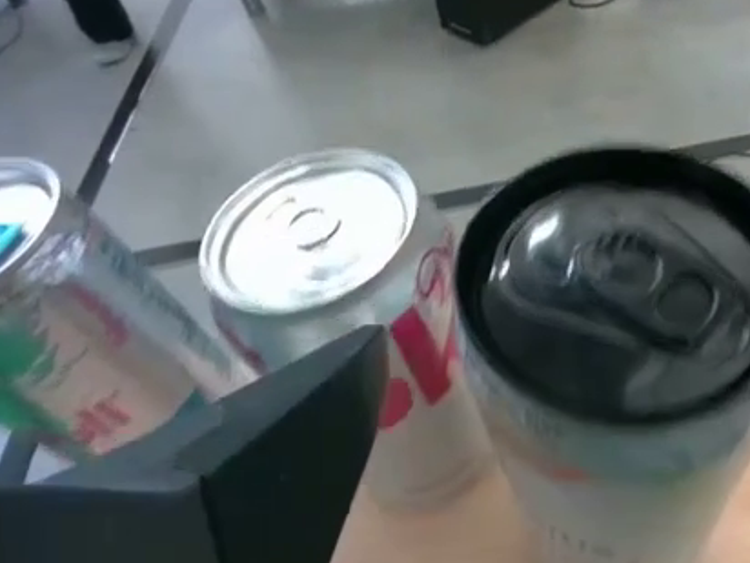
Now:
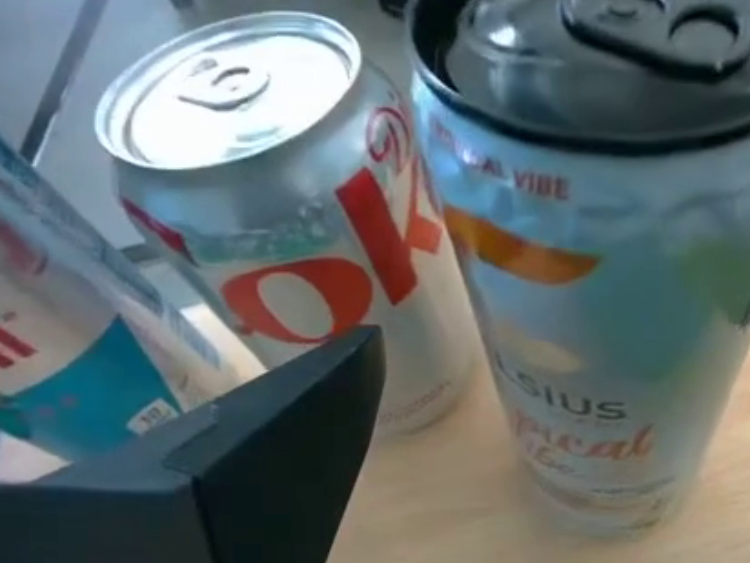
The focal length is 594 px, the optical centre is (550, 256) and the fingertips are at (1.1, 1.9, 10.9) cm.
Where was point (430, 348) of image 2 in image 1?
[456, 438]
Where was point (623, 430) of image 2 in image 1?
out of view
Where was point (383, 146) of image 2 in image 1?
[429, 284]
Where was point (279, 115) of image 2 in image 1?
[347, 254]
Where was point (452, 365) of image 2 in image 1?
[476, 447]
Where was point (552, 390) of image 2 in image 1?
[555, 529]
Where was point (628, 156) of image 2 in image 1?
[607, 423]
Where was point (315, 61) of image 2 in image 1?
[378, 201]
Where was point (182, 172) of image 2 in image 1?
[268, 316]
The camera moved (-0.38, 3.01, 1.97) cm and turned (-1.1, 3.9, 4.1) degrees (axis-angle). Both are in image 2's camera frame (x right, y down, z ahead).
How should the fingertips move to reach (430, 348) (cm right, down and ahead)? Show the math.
In image 1: (456, 438)
Lens distortion: small
Without the rotation = (456, 438) rotated by (1.1, -3.9, -4.1) degrees = (428, 436)
Disparity in y = 436 - 348 = 88 px
Pixels from centre = 436 - 256 = 180 px
Depth = (focal length * move down - pixels from centre * move ahead) / disparity = (594 * 3.01 - 180 * 1.97) / 88 = (1787.94 - 354.6) / 88 = 1433.34 / 88 = 16.3 cm
Right of the camera = (x - centre x) * depth / focal length = (430 - 550) * 16.3 / 594 = -3.3 cm
Down from the camera = (y - centre y) * depth / focal length = (348 - 256) * 16.3 / 594 = 2.5 cm
From the fingertips = (right, down, depth) - fingertips = (-3.3, 2.5, 16.3) - (1.1, 1.9, 10.9) = (-4.4, 0.6, 5.4) cm
Is that point where the fingertips would close? no
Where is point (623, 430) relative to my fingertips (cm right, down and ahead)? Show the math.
In image 1: out of view, so can't triangulate
Depth by eye: about 10.9 cm
Right of the camera = (x - centre x) * depth / focal length = (623 - 550) * 10.9 / 594 = 1.3 cm
Down from the camera = (y - centre y) * depth / focal length = (430 - 256) * 10.9 / 594 = 3.2 cm
From the fingertips = (right, down, depth) - fingertips = (1.3, 3.2, 10.9) - (1.1, 1.9, 10.9) = (0.2, 1.3, 0.0) cm
Is that point where the fingertips would close? maybe
